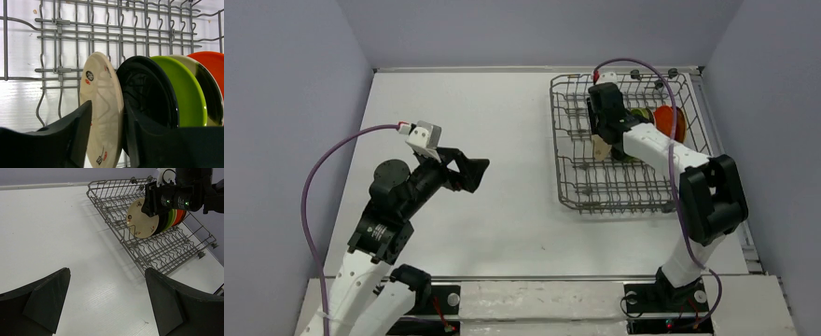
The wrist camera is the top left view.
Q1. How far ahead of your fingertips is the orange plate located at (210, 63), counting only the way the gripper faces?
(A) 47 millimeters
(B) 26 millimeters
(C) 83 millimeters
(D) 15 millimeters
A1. C

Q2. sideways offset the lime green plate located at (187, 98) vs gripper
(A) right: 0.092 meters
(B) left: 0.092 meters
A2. A

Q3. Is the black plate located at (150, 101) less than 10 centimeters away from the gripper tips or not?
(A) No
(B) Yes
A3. B

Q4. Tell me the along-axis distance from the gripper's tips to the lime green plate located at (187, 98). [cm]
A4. 0.8 centimeters.

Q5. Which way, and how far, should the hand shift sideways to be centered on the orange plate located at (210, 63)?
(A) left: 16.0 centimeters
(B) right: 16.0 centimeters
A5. B

